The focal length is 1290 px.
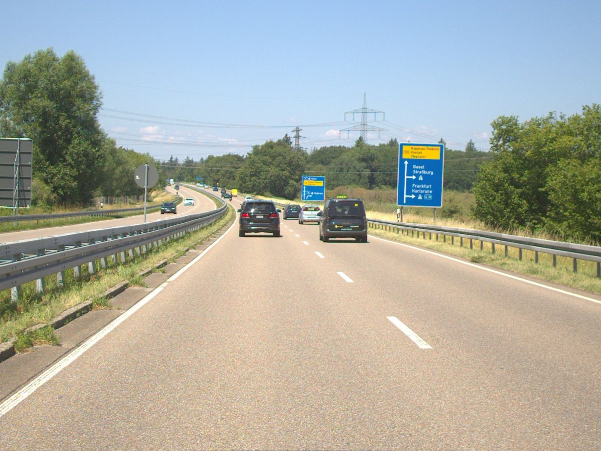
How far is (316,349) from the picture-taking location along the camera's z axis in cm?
1386

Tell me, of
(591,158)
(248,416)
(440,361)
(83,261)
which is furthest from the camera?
(591,158)

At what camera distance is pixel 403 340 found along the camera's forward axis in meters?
14.8

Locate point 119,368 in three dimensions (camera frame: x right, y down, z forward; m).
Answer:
(-1.70, 1.34, 12.07)

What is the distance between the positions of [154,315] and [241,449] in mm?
10112

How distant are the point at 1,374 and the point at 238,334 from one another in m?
4.31

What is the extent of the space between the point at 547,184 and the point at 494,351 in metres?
42.9

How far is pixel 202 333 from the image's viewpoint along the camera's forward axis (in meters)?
15.6

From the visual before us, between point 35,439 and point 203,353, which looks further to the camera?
point 203,353

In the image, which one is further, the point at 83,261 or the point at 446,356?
the point at 83,261

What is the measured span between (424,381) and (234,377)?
1695mm

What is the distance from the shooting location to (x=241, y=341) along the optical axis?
14.5m

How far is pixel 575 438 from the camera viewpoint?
28.4 ft

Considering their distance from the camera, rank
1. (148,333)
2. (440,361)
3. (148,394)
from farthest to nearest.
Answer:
(148,333)
(440,361)
(148,394)

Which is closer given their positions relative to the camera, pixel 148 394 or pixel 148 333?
pixel 148 394

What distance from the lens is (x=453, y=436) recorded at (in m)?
8.62

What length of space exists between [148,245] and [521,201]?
2290 cm

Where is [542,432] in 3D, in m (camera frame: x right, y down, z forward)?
(1.66, 1.40, 8.84)

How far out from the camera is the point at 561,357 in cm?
1335

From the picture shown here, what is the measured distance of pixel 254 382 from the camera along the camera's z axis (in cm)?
1117

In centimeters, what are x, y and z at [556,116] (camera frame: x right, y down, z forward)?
(1092, -460, 5496)

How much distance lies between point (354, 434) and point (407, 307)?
1088 cm

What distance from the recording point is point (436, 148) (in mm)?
71575
